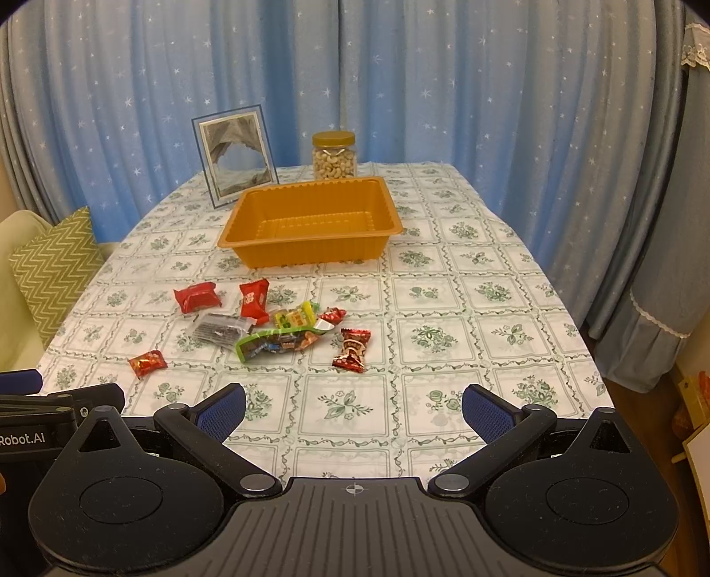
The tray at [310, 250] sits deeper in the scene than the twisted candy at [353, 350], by 0.128 meters.
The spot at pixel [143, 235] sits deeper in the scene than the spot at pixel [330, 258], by 0.125 meters.
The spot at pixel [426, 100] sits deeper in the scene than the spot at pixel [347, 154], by 0.160 meters.
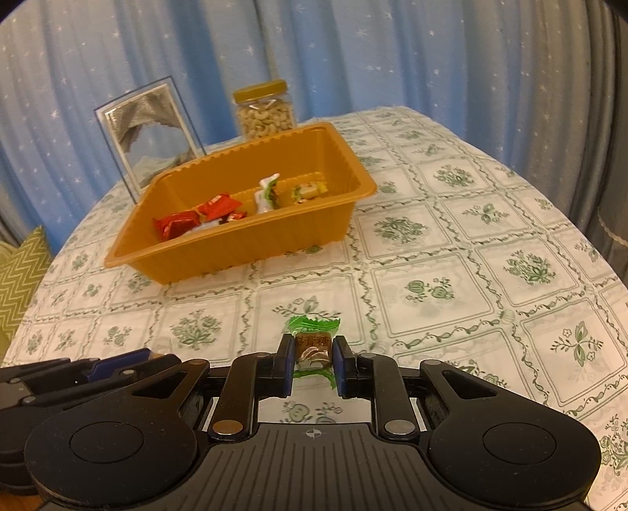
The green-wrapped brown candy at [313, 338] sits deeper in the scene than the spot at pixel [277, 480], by 0.095 meters.
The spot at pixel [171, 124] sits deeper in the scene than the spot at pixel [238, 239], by 0.218 meters.
